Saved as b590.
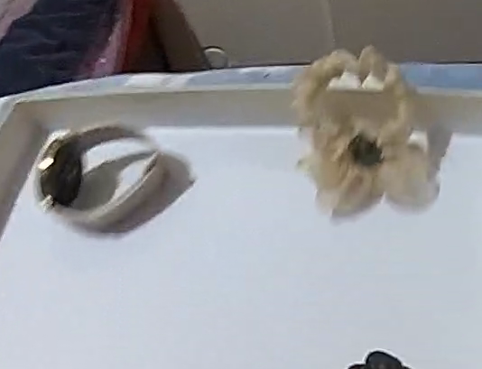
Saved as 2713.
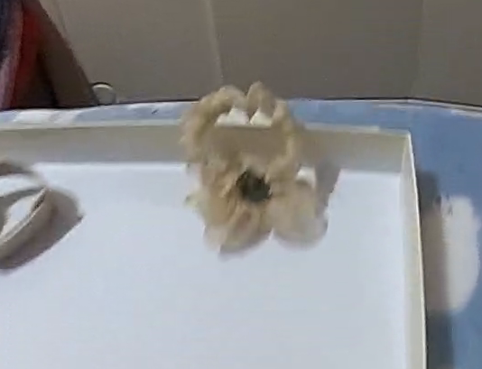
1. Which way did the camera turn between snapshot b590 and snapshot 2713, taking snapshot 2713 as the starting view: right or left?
left
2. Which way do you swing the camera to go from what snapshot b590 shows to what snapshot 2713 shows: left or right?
right
